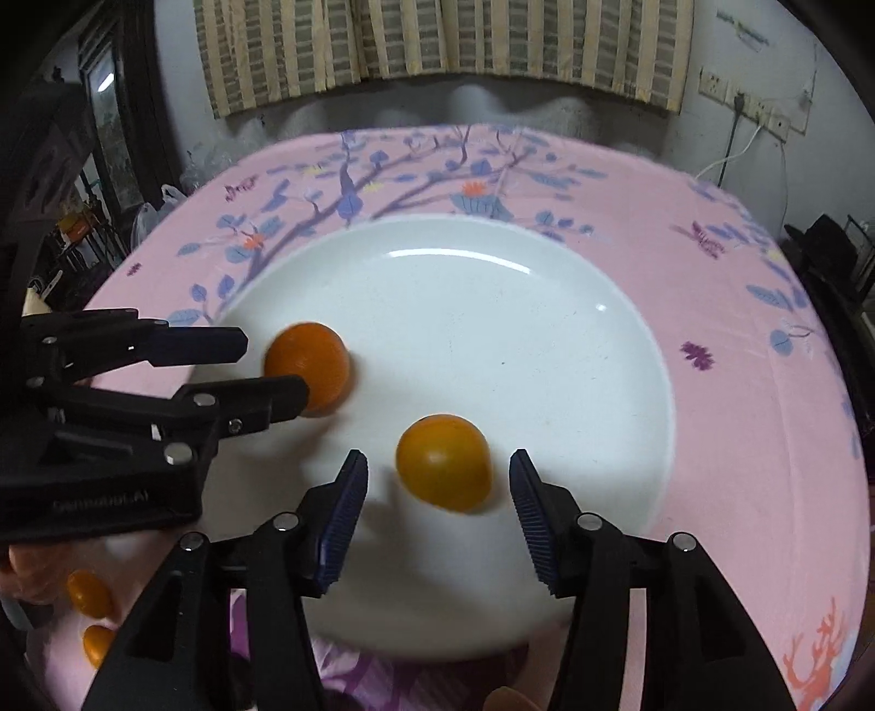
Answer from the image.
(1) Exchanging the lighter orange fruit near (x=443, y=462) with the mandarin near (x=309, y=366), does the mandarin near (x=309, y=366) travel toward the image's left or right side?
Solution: right
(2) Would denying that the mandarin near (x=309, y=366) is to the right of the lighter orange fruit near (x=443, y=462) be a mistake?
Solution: no
